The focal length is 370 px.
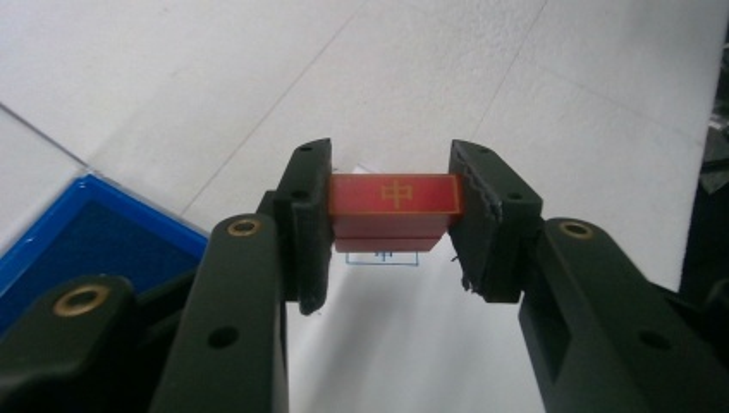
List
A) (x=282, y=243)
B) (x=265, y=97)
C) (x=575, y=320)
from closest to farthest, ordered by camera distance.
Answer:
1. (x=575, y=320)
2. (x=282, y=243)
3. (x=265, y=97)

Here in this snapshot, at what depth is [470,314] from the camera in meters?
0.149

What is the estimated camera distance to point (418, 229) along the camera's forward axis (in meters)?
0.111

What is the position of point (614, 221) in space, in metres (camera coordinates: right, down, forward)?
(0.116, 0.007, 0.172)

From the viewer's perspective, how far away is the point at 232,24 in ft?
0.665

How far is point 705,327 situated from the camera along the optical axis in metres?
0.065

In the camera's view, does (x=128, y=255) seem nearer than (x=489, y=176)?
No

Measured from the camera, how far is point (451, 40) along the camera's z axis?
21.1 cm

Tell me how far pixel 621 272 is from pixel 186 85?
0.634ft

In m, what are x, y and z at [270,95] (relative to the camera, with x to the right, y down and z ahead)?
(-0.047, -0.055, 0.186)

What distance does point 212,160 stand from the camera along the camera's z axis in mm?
169

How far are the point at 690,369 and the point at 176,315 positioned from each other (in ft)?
0.266

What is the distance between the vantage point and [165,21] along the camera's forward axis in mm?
200

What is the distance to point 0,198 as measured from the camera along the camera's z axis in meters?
0.154

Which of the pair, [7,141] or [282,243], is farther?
[7,141]

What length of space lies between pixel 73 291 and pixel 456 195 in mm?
87

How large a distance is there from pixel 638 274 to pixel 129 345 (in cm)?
8.7
